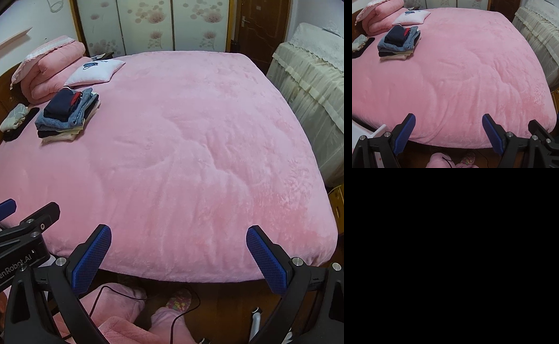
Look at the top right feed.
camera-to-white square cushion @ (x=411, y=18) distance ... 89.6 cm
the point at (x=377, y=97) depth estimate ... 45.7 cm
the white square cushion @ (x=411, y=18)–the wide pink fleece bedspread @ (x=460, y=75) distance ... 99.4 cm
